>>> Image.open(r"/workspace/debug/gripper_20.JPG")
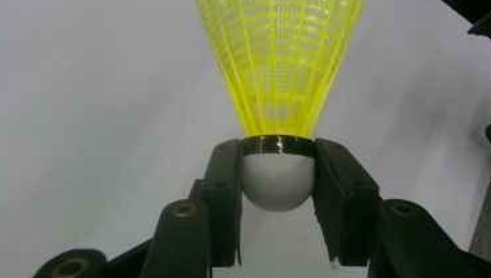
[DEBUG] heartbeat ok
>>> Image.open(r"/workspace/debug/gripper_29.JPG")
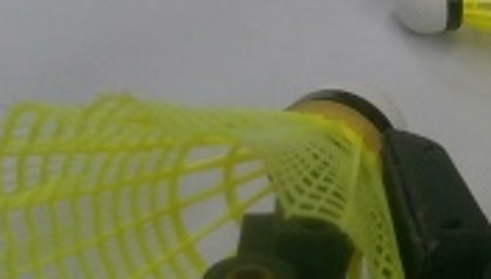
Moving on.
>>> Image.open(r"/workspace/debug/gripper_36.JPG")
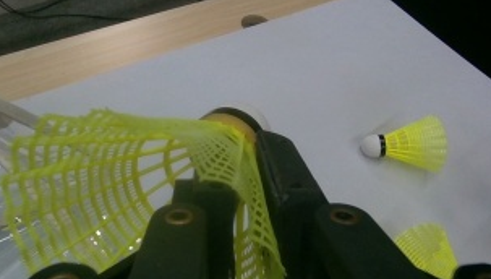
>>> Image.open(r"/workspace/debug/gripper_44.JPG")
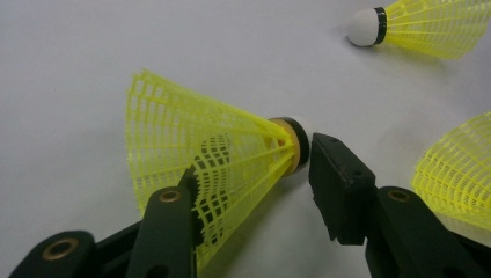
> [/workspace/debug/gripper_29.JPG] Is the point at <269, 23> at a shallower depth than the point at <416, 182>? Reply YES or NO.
NO
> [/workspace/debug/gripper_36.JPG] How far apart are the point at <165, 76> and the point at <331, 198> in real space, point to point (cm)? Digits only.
24.7
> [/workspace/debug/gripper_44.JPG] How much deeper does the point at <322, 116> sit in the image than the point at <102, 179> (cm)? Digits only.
4.3
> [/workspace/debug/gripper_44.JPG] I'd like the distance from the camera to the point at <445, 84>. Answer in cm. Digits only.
19.3
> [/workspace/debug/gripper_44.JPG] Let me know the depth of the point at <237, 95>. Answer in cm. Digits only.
15.3
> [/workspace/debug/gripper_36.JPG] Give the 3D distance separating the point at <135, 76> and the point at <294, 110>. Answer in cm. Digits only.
20.6
